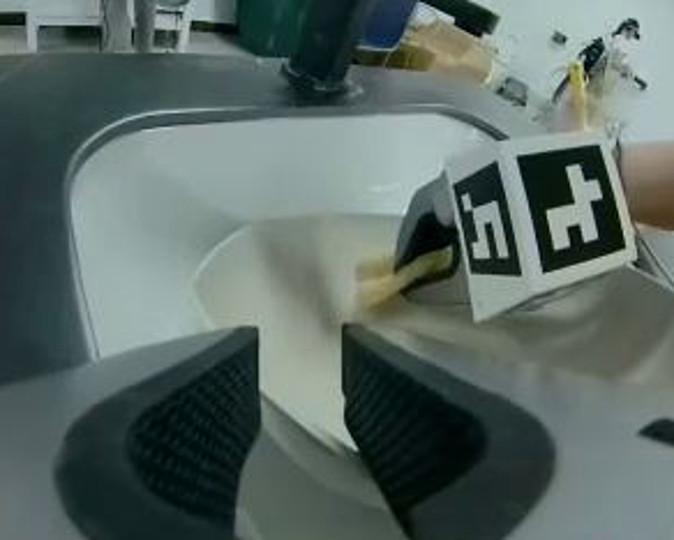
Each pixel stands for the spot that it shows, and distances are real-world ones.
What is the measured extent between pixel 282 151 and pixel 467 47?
2912mm

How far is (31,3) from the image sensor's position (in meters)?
1.051

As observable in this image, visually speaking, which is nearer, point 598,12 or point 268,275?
point 268,275

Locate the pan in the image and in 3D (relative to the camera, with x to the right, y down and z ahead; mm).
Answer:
[289, 291], at (-38, 18, 288)

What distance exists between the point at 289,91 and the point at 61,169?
19.0 centimetres

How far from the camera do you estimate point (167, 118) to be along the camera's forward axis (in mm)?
185

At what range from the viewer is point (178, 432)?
0.071m

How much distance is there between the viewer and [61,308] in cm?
10.2

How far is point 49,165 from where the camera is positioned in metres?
0.127

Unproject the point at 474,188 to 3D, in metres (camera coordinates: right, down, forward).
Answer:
(0.069, -0.038, 0.167)

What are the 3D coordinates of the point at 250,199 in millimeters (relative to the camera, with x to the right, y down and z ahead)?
(-68, -54, 265)

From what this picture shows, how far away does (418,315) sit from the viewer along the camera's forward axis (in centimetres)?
30.2

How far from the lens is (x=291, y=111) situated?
0.803 feet

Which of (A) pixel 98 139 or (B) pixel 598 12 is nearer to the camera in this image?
(A) pixel 98 139

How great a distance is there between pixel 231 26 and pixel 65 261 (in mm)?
2850

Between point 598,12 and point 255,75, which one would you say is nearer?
point 255,75

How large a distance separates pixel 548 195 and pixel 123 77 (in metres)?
0.263

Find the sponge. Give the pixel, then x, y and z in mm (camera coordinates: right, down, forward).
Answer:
(375, 291), at (33, 19, 309)

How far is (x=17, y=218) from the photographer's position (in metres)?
0.108
